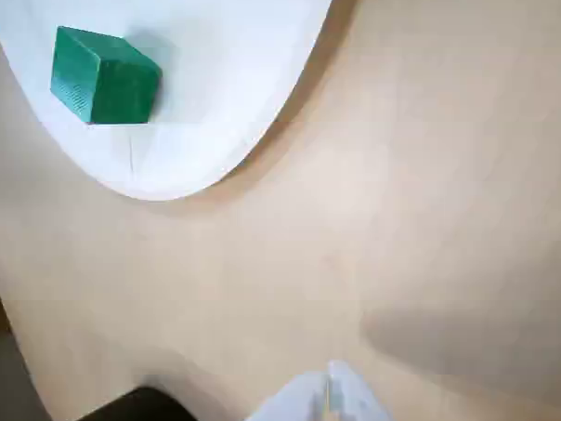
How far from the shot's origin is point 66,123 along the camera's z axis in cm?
14.9

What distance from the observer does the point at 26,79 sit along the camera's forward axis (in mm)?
154

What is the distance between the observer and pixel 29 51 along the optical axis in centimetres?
14.7

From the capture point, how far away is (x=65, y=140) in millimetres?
151

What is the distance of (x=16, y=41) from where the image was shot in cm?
14.9

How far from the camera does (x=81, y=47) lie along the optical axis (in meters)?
0.097

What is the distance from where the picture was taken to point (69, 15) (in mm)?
128

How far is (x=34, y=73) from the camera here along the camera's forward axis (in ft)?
0.495

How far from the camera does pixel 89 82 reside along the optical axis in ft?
0.326
